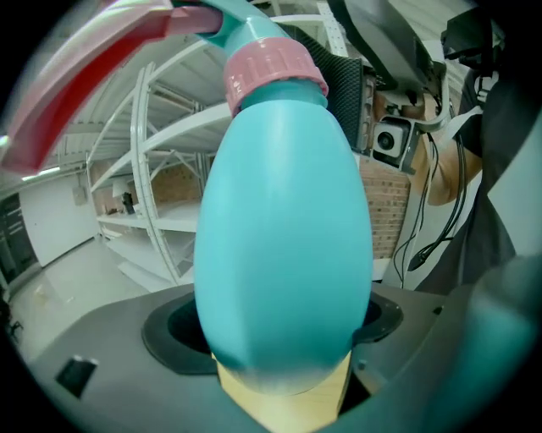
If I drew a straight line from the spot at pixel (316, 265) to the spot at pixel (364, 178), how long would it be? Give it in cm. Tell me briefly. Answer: I get 116.4cm.
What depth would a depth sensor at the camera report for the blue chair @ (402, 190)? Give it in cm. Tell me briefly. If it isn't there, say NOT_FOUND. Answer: NOT_FOUND
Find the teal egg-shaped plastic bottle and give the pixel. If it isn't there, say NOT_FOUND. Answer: (284, 211)
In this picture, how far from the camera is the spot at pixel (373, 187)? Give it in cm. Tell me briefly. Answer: Roughly 90.8cm from the viewpoint.
